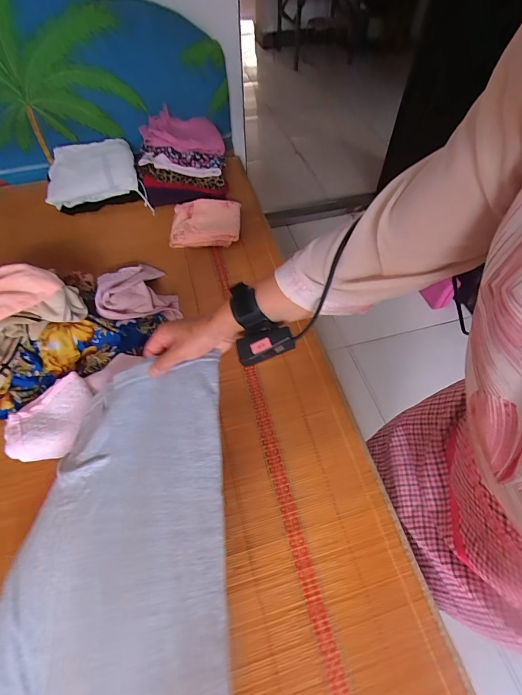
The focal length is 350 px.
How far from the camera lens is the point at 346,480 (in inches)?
24.37

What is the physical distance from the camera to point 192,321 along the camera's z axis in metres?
0.46

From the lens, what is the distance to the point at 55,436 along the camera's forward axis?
0.61 meters

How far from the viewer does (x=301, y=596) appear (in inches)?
20.86

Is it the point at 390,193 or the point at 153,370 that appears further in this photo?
the point at 153,370

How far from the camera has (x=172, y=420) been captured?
0.43 meters

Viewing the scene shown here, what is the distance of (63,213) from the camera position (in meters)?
1.00

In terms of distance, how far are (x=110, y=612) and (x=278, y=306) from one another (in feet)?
1.21

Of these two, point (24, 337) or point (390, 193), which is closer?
point (390, 193)

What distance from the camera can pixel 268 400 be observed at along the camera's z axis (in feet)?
2.30

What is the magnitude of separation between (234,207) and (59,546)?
898 mm

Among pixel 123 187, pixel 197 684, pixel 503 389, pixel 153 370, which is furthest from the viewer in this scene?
pixel 123 187

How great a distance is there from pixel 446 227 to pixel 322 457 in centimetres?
46.9

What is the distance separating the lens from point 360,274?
0.37 m

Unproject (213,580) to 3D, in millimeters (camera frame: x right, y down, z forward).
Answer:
(-47, 232, 348)

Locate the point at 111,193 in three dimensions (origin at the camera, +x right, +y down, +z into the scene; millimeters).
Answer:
(-432, -445, 1011)

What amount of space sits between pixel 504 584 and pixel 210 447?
0.35 m

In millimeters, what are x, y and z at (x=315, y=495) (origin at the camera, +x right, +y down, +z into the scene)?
(95, 258, 606)

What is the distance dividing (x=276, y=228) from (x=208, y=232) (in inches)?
42.33

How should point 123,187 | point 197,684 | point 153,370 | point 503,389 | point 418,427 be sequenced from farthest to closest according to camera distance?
1. point 123,187
2. point 418,427
3. point 153,370
4. point 197,684
5. point 503,389

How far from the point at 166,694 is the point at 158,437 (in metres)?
0.23

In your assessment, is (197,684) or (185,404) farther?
(185,404)

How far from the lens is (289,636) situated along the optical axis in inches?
19.85
